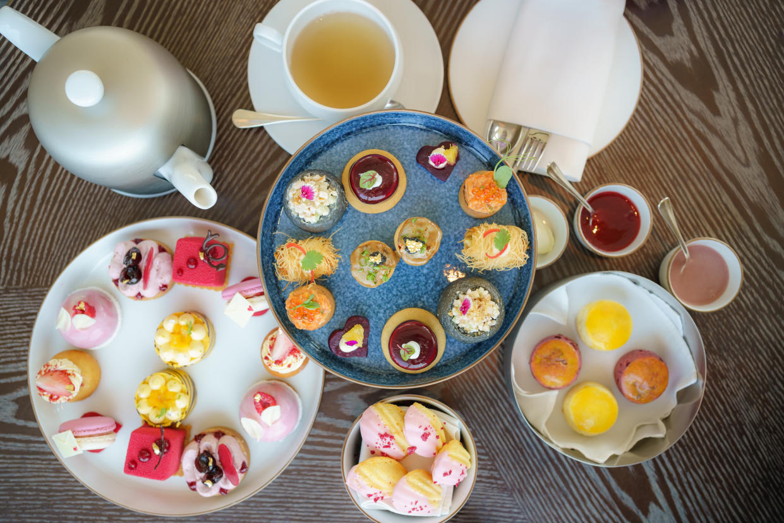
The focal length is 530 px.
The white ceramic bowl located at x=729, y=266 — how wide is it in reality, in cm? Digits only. 6.8
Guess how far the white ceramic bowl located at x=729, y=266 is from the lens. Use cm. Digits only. 43.2
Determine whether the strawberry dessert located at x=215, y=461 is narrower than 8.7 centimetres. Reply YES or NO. YES
